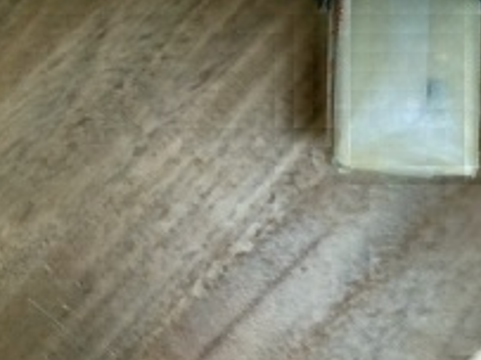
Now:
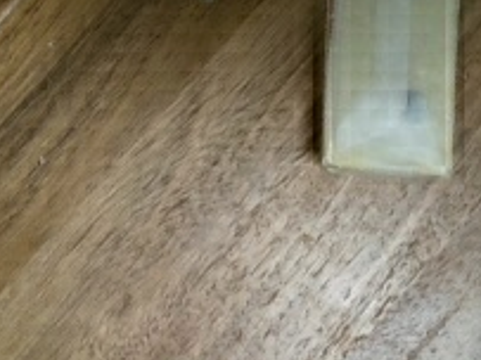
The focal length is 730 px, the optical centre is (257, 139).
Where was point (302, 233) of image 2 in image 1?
[194, 157]
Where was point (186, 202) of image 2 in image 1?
[88, 120]
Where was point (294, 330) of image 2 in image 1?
[182, 244]
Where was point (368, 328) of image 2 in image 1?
[248, 246]
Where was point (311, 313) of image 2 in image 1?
[198, 230]
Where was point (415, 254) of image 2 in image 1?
[295, 183]
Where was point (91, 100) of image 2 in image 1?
[2, 16]
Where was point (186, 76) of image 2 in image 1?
[95, 2]
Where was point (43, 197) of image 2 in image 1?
out of view
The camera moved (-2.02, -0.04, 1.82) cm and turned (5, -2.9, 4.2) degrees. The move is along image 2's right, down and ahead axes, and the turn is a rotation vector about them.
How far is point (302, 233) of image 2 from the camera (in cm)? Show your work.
In image 1: (194, 157)
Lens distortion: small
Corrected for the turn = (194, 157) rotated by (-5, 2.9, -4.2) degrees = (235, 224)
Disparity in x = 235 - 302 = -67 px
Pixels from centre = 235 - 257 = -22 px
Depth = (focal length * move right - pixels from centre * move ahead) / disparity = (730 * (-2.02) - (-22) * 1.82) / (-67) = (-1474.6 - (-40.04)) / (-67) = -1434.56 / (-67) = 21.4 cm
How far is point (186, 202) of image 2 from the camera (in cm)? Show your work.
In image 1: (88, 120)
Lens distortion: small
Corrected for the turn = (88, 120) rotated by (-5, 2.9, -4.2) degrees = (128, 195)
Disparity in x = 128 - 186 = -58 px
Pixels from centre = 128 - 257 = -129 px
Depth = (focal length * move right - pixels from centre * move ahead) / disparity = (730 * (-2.02) - (-129) * 1.82) / (-58) = (-1474.6 - (-234.78)) / (-58) = -1239.82 / (-58) = 21.4 cm
